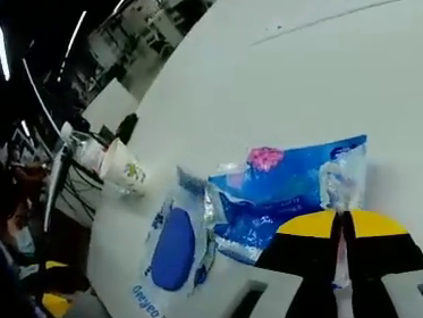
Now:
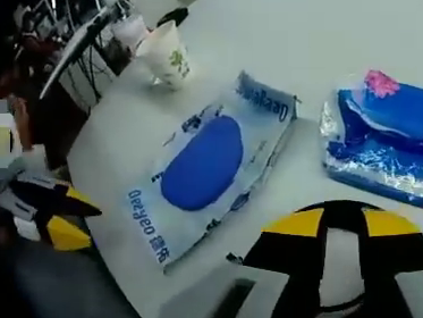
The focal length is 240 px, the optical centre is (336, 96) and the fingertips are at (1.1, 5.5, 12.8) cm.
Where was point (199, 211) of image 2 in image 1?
[179, 289]
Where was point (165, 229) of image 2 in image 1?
[164, 310]
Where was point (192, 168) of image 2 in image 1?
[166, 257]
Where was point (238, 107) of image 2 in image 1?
[183, 197]
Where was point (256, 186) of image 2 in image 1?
[208, 259]
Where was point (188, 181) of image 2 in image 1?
[167, 267]
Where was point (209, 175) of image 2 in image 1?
[178, 259]
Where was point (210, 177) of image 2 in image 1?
[179, 261]
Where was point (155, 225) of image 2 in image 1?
[158, 308]
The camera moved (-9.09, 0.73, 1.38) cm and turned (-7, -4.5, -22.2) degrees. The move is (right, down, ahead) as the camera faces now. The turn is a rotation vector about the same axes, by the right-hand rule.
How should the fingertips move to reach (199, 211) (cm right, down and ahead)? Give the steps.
Match in image 1: (179, 289)
Lens distortion: too large to triangulate
Depth ≈ 16.7 cm
Right of the camera ≈ -11.9 cm
Down from the camera ≈ 10.0 cm
From the fingertips = (right, down, depth) - fingertips = (-11.9, 10.0, 16.7) - (1.1, 5.5, 12.8) = (-13.0, 4.5, 3.9) cm
If I closed now, would that point be between the fingertips? no
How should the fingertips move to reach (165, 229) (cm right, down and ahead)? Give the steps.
Match in image 1: (164, 310)
Lens distortion: too large to triangulate
Depth ≈ 15.4 cm
Right of the camera ≈ -15.9 cm
Down from the camera ≈ 12.4 cm
From the fingertips = (right, down, depth) - fingertips = (-15.9, 12.4, 15.4) - (1.1, 5.5, 12.8) = (-17.0, 6.9, 2.6) cm
If I closed now, would that point be between the fingertips? no
